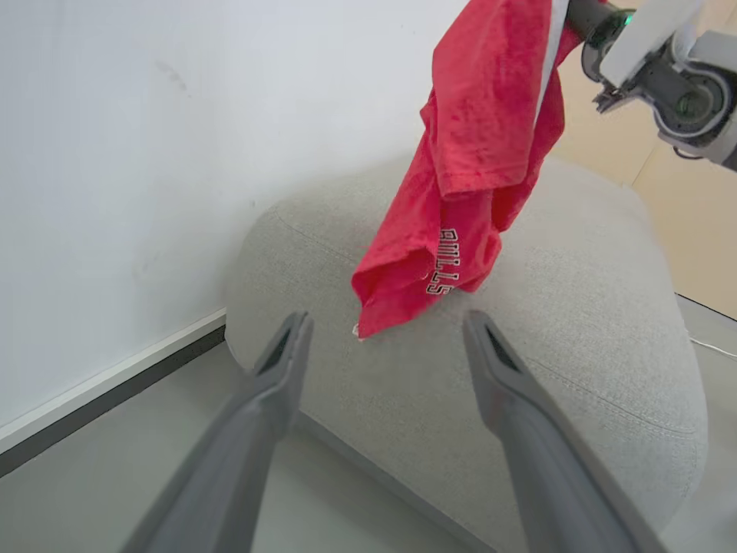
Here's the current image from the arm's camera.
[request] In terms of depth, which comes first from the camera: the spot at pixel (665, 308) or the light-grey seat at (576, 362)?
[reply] light-grey seat at (576, 362)
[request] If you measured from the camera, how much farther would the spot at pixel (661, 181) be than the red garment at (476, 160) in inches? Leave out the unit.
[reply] 44.6
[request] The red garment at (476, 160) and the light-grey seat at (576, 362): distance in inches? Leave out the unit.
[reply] 8.9
